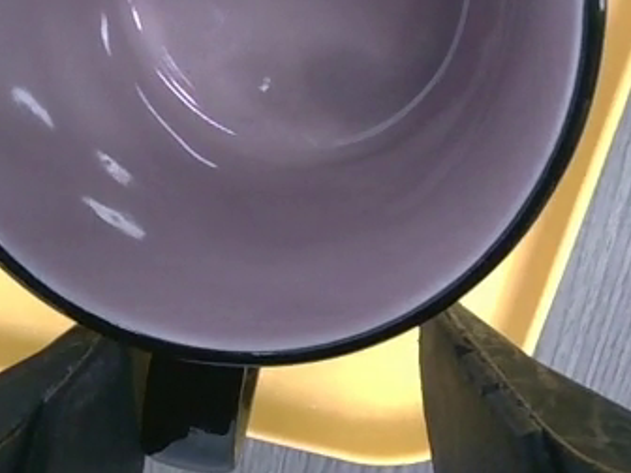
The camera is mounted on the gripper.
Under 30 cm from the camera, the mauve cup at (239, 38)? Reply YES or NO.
YES

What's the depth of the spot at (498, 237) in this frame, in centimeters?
9.0 cm

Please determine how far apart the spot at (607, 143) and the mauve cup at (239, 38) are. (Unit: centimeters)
8.4 cm

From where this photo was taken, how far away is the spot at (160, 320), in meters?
0.101 m

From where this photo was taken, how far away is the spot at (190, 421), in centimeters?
13.2 cm

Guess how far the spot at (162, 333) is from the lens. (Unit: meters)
0.099 m

